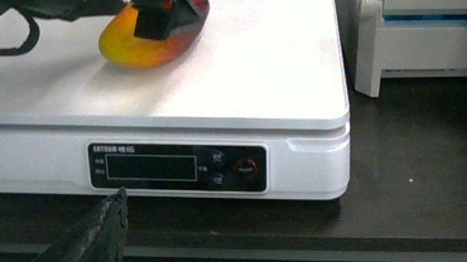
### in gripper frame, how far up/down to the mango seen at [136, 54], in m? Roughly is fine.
down: 0.10m

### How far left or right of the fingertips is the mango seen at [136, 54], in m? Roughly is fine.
left: 0.13m

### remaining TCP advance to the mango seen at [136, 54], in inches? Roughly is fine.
11in

